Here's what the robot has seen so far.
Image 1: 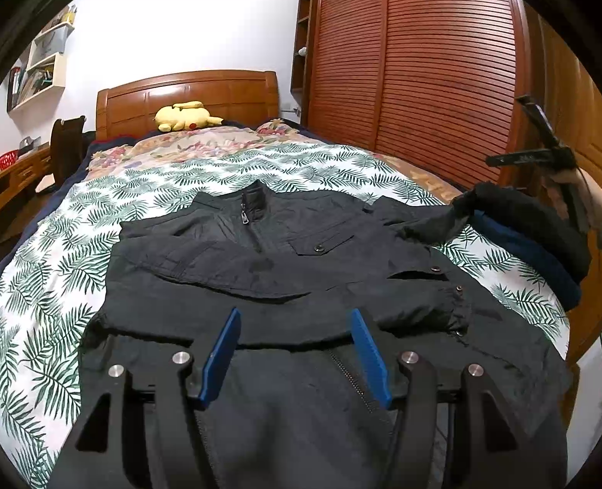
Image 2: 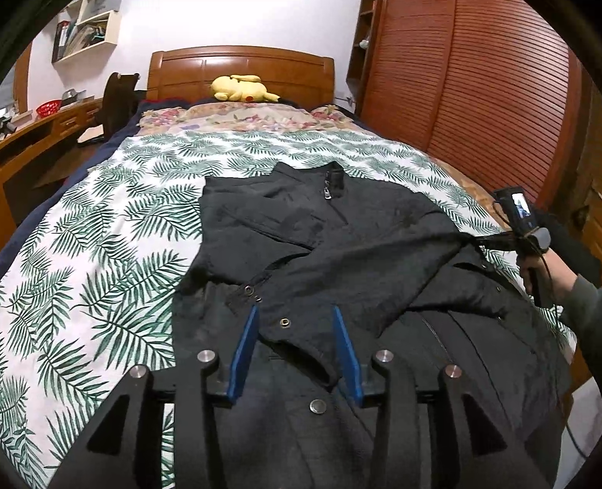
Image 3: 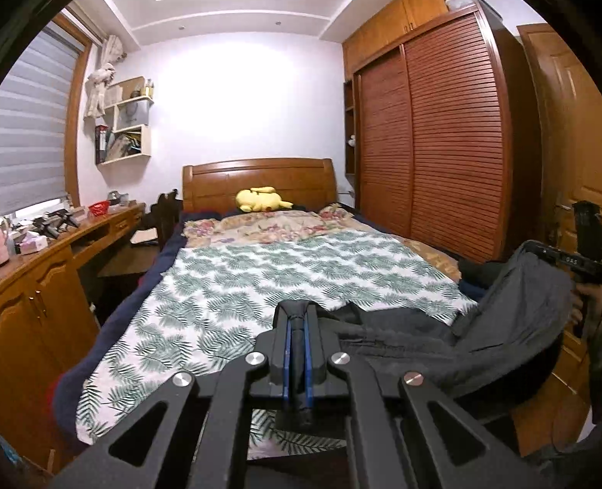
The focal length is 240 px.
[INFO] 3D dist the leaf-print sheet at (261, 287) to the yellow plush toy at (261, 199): 121.6 cm
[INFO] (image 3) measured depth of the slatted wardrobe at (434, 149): 112.0 cm
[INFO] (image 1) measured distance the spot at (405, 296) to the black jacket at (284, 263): 17.0 cm
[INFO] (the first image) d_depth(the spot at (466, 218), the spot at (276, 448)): 34.2 cm
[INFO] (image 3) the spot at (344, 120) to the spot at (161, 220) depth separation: 93.7 cm
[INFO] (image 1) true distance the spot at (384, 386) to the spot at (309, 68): 182.7 cm
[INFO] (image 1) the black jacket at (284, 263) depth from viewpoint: 33.3 cm
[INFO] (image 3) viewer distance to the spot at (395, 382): 6.4 cm
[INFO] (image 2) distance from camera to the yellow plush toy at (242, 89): 128.3 cm
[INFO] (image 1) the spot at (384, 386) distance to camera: 6.4 cm
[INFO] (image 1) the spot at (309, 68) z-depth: 134.3 cm
